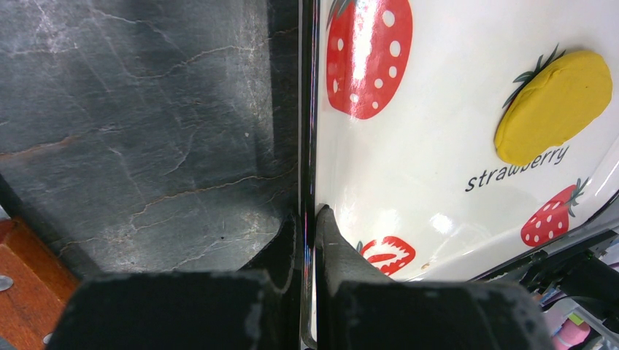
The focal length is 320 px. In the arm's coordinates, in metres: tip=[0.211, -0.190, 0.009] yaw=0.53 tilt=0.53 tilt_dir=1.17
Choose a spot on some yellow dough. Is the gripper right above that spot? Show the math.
Yellow dough: pixel (563, 98)
Spot straight below the gripper: (307, 210)
Gap right in the image ≈ 0.160 m
Gap up in the image ≈ 0.035 m
Image right, in the arm's axes = (cos(yaw), sin(yaw)) = (cos(0.53), sin(0.53)) = (0.863, 0.506)
Image up, in the arm's axes = (-sin(yaw), cos(yaw)) = (-0.506, 0.863)
Move = gap right × image right + gap up × image up = 0.160 × (0.863, 0.506) + 0.035 × (-0.506, 0.863) = (0.120, 0.111) m
Goal = tip + move = (0.211, -0.190) + (0.120, 0.111) = (0.331, -0.079) m
Length of the move = √(0.120² + 0.111²) = 0.163 m
Lined up (within 0.02 m)? 0.163 ≥ 0.02, so no
